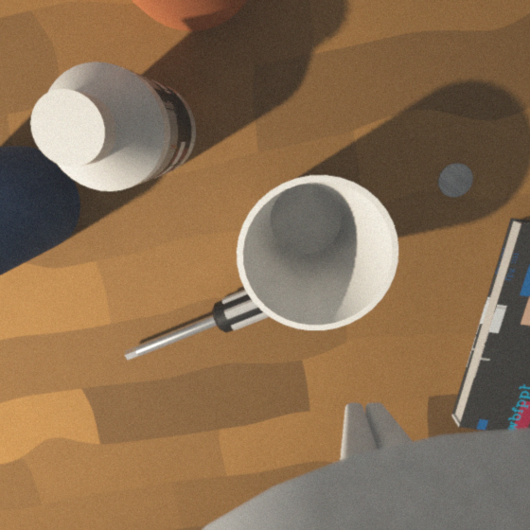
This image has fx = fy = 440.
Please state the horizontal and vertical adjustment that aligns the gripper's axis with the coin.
Right 101 mm, up 31 mm.
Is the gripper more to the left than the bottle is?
No.
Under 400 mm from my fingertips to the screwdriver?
Yes.
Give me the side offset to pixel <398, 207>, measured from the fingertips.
Right 66 mm.
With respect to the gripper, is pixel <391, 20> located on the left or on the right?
Right.
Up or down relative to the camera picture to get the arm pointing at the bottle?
Up.
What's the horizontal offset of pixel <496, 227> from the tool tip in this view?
Right 134 mm.
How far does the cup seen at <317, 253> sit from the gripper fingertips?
~213 mm.
